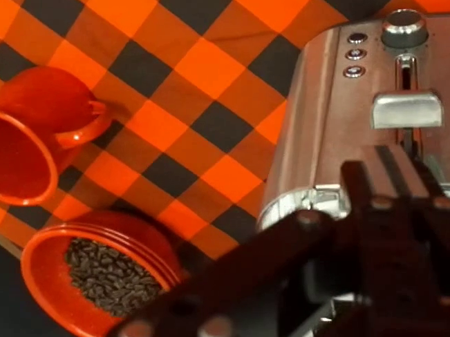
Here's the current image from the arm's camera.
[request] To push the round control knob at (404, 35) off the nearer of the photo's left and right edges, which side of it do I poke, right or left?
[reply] Left
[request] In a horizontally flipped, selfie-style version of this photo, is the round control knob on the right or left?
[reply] Left
